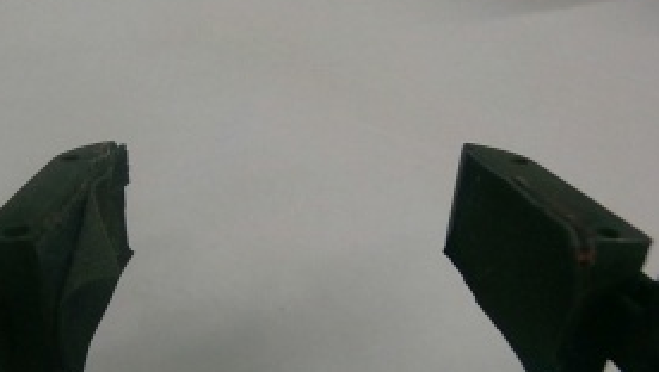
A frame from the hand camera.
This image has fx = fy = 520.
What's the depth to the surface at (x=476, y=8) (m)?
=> ~0.306 m
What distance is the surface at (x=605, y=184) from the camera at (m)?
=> ~0.223 m
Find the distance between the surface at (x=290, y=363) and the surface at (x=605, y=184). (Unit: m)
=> ~0.156 m
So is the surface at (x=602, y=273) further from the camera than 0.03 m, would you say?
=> yep
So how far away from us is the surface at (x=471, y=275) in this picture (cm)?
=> ~10.6 cm
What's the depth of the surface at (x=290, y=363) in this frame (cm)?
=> ~13.6 cm
